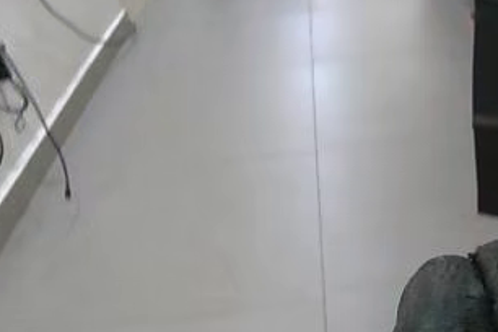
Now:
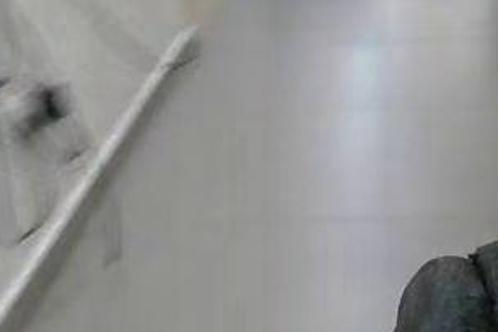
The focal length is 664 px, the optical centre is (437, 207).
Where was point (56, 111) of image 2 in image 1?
[8, 70]
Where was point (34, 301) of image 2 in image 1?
[3, 236]
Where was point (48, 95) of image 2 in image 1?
out of view
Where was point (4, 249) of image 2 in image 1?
out of view
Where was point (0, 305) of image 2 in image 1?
out of view
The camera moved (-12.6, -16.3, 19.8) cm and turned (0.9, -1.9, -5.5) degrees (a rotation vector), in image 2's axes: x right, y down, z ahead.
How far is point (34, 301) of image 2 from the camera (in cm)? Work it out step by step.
In image 1: (3, 236)
Lens distortion: small
Corrected for the turn = (3, 236) rotated by (-0.9, 1.9, 5.5) degrees = (32, 206)
Parallax in y = 206 − 301 = -95 px
Pixels from centre = 206 − 207 = -1 px
Depth = (focal length × move down − pixels from centre × move ahead) / parallax = (664 × (-16.3) − (-1) × 19.8) / (-95) = (-10823.2 − (-19.8)) / (-95) = -10803.4 / (-95) = 113.7 cm
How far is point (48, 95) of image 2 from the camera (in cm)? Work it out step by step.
In image 1: out of view, so can't triangulate
Estimated depth ≈ 117.8 cm
